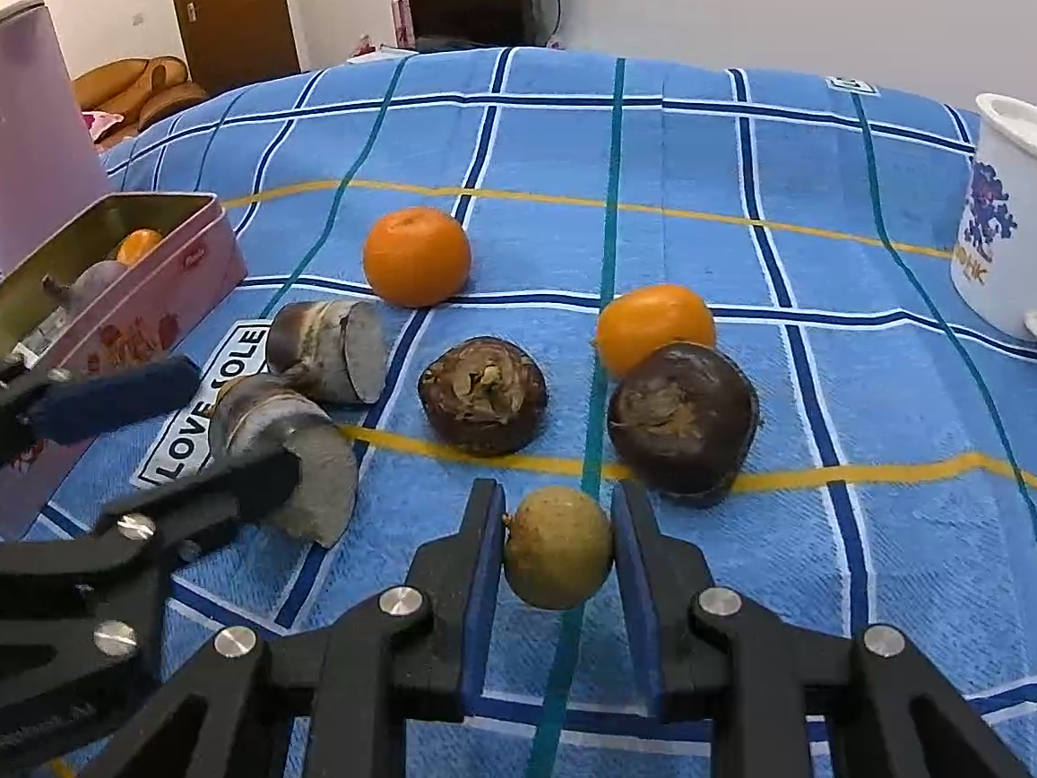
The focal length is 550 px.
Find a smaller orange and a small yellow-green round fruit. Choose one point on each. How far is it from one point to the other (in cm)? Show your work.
Smaller orange: pixel (655, 324), depth ~ 17.1 cm
Small yellow-green round fruit: pixel (558, 548), depth ~ 10.7 cm
Difference across the image ~ 5.7 cm
Depth difference = 17.1 - 10.7 = 6.4 cm
Straight-line distance = sqrt(difference across the image**2 + depth difference**2) = sqrt(5.7**2 + 6.4**2) = 8.6 cm
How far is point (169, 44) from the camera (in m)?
2.833
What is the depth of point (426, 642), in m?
0.073
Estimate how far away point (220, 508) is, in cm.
10.0
